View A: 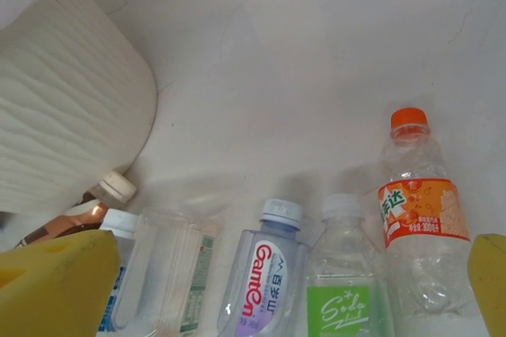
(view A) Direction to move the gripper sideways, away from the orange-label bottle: left.
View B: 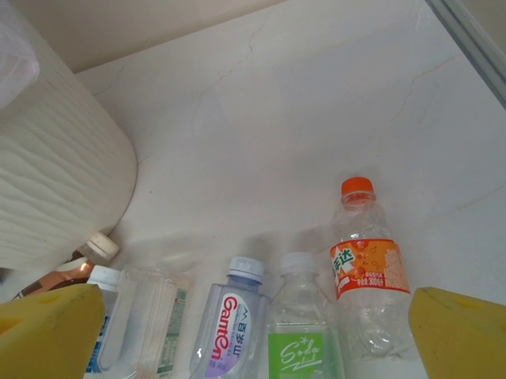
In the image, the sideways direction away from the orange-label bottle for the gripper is left.
